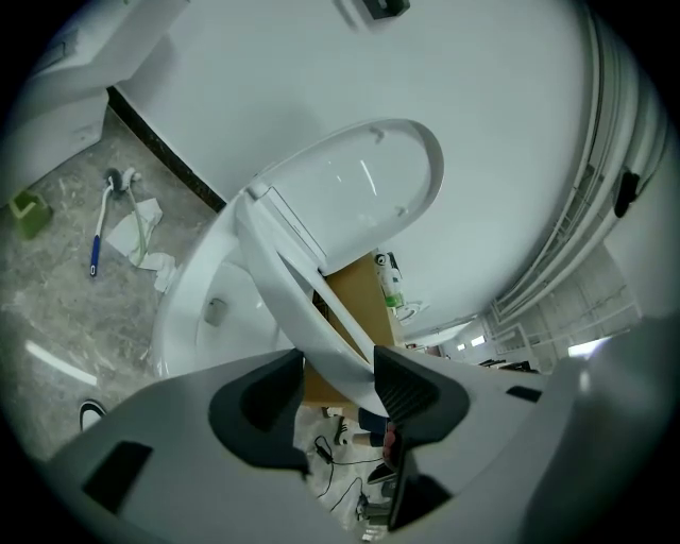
What depth does the camera see the spot at pixel 397,311 at, in centimetres? Answer: approximately 120.6cm
How far is it from the spot at pixel 477,218 over to the spot at pixel 385,237, in centimetres? Answer: approximately 84.6cm
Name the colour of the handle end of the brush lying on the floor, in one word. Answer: Blue
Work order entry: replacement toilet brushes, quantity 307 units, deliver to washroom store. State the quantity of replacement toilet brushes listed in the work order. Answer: The work order lists 307 units.
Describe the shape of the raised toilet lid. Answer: The raised lid is an elongated oval with a rounded end.
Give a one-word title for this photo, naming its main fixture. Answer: Toilet
What's the range from the camera to the lid near 361,187, in centimetres? Answer: approximately 43.8cm
